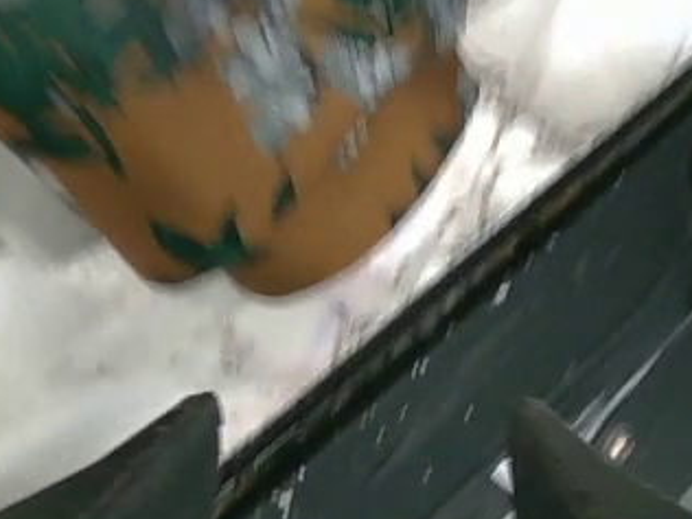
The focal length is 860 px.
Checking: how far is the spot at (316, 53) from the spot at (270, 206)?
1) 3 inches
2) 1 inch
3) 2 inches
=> 2
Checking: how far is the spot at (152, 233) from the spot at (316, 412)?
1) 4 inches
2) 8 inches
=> 1
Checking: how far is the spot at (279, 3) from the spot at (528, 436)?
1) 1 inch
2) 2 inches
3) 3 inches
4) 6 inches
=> 3
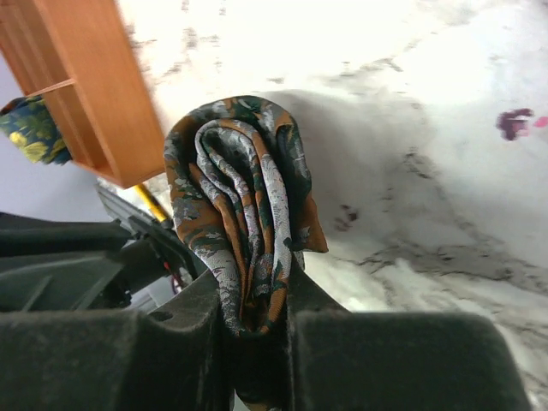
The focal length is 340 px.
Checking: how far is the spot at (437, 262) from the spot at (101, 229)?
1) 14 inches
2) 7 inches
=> 2
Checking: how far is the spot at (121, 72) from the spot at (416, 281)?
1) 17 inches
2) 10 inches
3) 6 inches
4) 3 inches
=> 2
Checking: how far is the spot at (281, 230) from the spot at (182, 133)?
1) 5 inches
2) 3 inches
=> 2
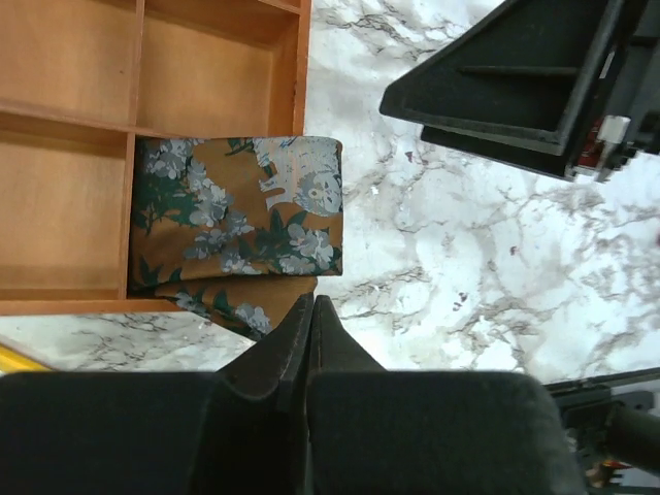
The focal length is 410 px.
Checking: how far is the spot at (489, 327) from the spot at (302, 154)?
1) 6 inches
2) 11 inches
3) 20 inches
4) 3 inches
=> 2
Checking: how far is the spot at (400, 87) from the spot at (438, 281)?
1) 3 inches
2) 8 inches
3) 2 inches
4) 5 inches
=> 2
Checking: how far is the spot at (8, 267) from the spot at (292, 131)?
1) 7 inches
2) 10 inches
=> 1
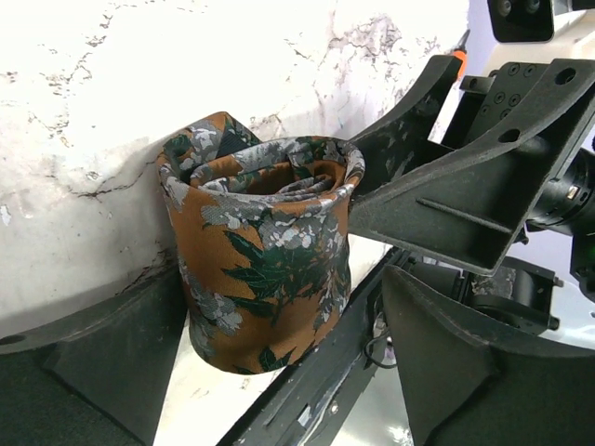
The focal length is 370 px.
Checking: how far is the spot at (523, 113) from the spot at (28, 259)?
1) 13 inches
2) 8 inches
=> 2
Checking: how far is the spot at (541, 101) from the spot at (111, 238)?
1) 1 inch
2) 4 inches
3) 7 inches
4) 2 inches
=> 3
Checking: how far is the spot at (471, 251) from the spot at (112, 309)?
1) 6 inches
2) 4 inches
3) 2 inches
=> 1
